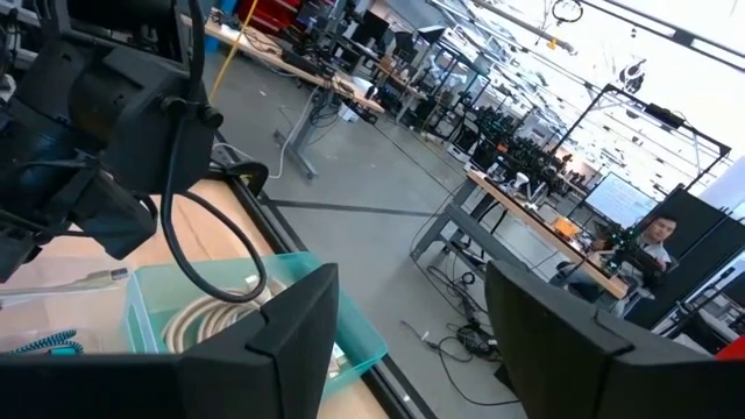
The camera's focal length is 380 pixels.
**How far the fingers are from the teal bin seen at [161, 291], in cm?**
40

